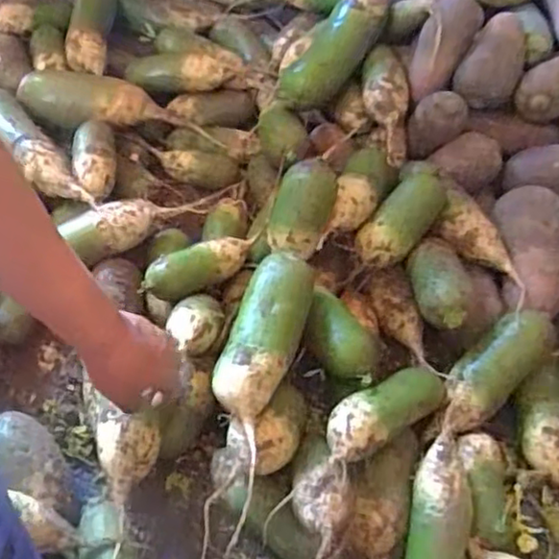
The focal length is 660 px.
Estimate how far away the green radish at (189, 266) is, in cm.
79.6
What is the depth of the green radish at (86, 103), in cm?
97.0
